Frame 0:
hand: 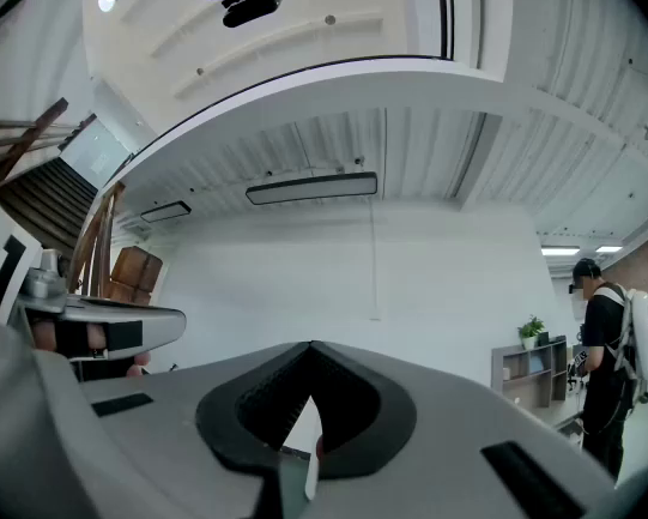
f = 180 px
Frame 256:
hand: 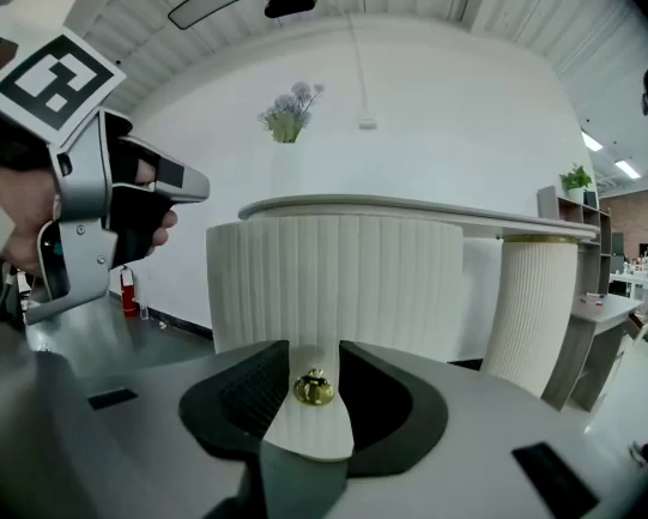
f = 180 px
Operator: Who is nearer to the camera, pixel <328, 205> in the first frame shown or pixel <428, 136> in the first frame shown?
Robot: Pixel <428, 136> in the first frame shown.
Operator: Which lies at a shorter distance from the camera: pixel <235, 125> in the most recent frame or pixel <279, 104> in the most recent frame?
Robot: Pixel <279, 104> in the most recent frame.
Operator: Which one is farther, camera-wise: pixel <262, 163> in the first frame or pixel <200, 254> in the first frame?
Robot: Pixel <200, 254> in the first frame.
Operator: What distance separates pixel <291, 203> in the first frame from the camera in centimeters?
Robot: 222 cm.
